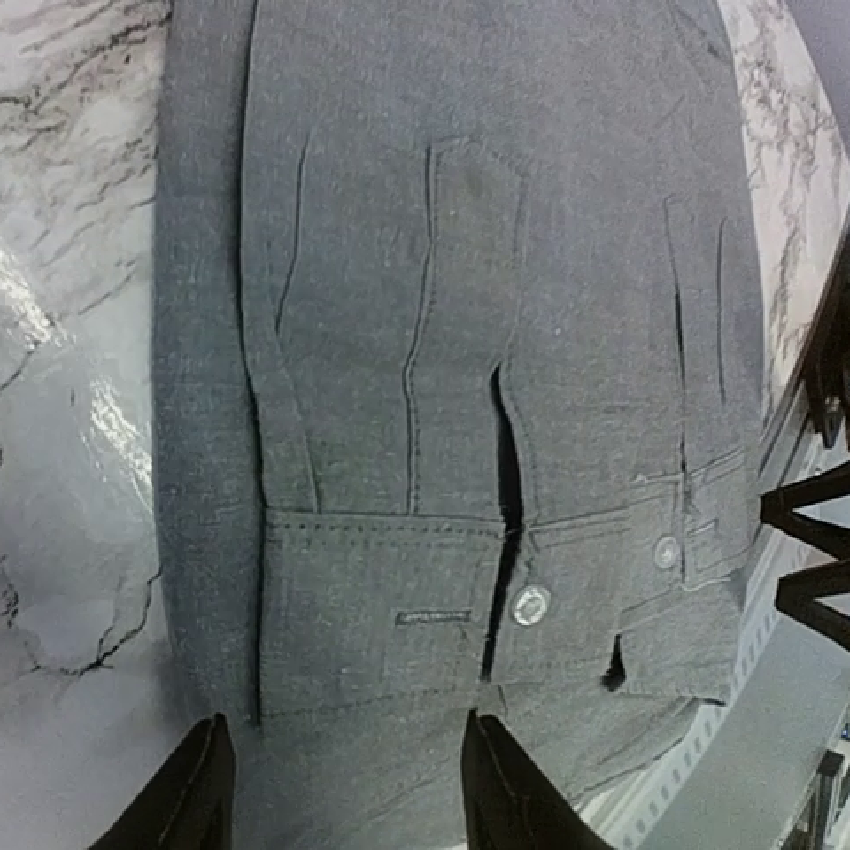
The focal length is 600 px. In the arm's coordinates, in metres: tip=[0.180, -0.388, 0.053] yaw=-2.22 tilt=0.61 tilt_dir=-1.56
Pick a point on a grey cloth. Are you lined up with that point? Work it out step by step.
Grey cloth: pixel (459, 273)
Where the gripper would land if it went straight down: (273, 671)
Gap right in the picture ≈ 0.051 m
Gap up in the picture ≈ 0.089 m
Picture right, in the arm's axes = (cos(yaw), sin(yaw)) = (cos(-2.22), sin(-2.22)) = (-0.605, -0.797)
Picture up, in the arm's axes = (-sin(yaw), cos(yaw)) = (0.797, -0.605)
Move = gap right · picture right + gap up · picture up = 0.051 · (-0.605, -0.797) + 0.089 · (0.797, -0.605) = (0.040, -0.094) m
Target = tip + move = (0.180, -0.388) + (0.040, -0.094) = (0.220, -0.482) m
Length of the move = √(0.040² + (-0.094)²) = 0.102 m
Lined up (within 0.02 m)? 0.102 ≥ 0.02, so no
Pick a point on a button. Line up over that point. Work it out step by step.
Button: pixel (533, 601)
Where the gripper would land if it went straight down: (273, 671)
Gap right in the picture ≈ 0.075 m
Gap up in the picture ≈ 0.003 m
Picture right, in the arm's axes = (cos(yaw), sin(yaw)) = (cos(-2.22), sin(-2.22)) = (-0.605, -0.797)
Picture up, in the arm's axes = (-sin(yaw), cos(yaw)) = (0.797, -0.605)
Move = gap right · picture right + gap up · picture up = 0.075 · (-0.605, -0.797) + 0.003 · (0.797, -0.605) = (-0.043, -0.062) m
Target = tip + move = (0.180, -0.388) + (-0.043, -0.062) = (0.137, -0.450) m
Length of the move = √((-0.043)² + (-0.062)²) = 0.075 m
Lined up to begin with (within 0.02 m)? 0.075 ≥ 0.02, so no
